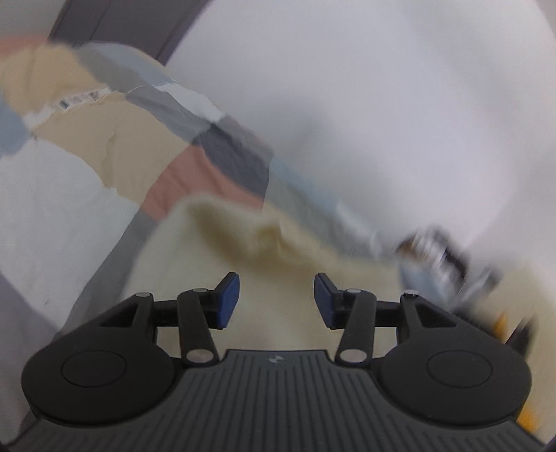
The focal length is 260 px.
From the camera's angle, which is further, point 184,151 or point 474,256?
point 474,256

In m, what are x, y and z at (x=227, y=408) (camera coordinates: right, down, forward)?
(-0.010, 0.039, 0.044)

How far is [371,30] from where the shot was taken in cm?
85.7

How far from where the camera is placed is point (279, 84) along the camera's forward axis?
101.2cm

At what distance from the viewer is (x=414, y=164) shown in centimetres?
119.2

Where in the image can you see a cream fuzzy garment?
[263, 257]

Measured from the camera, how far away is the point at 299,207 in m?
0.596

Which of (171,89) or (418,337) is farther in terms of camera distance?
(171,89)

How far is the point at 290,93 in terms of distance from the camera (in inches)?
40.62

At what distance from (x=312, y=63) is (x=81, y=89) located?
0.923m

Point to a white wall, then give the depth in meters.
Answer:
(365, 87), 1.007 meters

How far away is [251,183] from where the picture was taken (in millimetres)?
519

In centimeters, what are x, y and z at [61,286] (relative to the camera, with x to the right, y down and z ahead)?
(-16.8, 5.1, 14.8)

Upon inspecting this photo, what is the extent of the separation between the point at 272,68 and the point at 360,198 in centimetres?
76.0

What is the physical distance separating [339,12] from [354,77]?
1.038 feet

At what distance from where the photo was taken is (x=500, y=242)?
48.40 inches

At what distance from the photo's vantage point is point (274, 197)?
542 millimetres

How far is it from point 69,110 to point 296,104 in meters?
0.947

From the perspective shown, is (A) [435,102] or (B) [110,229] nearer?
(B) [110,229]
